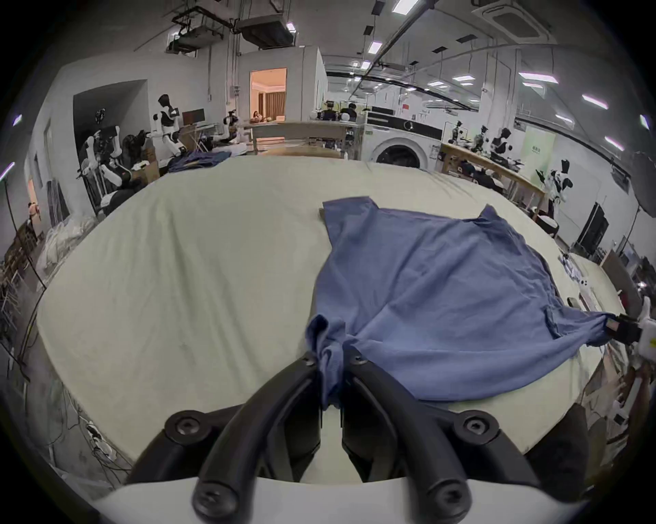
- Using depth, how far is the point at (x=176, y=287) from the point at (x=382, y=136) in m?
- Best guess: 1.403 meters.
- What's the extra depth of the point at (x=382, y=136) beyond the point at (x=249, y=228) in m?
- The point at (x=382, y=136) is farther by 0.780 meters.
- How far back from the point at (x=320, y=267) is the point at (x=419, y=176) along the optical axis in m?
- Looks like 0.485 meters.
- closest to cam between the point at (x=404, y=221) and the point at (x=176, y=287)?
- It looks like the point at (x=176, y=287) is nearer.
